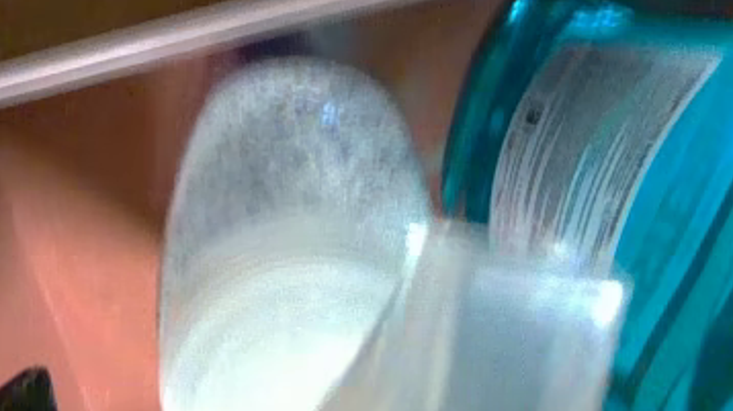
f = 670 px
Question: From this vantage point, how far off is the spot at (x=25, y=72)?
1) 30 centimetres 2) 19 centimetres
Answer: 2)

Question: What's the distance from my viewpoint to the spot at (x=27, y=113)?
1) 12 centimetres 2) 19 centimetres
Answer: 2)

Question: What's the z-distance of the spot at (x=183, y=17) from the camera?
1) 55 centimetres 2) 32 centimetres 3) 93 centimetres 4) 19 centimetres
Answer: 4)

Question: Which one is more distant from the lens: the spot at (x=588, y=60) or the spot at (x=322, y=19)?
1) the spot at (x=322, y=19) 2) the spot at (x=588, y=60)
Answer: 1)

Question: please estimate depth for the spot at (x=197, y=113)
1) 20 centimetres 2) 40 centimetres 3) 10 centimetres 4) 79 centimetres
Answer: 1)

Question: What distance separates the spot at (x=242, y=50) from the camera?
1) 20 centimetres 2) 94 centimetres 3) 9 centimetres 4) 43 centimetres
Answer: 1)

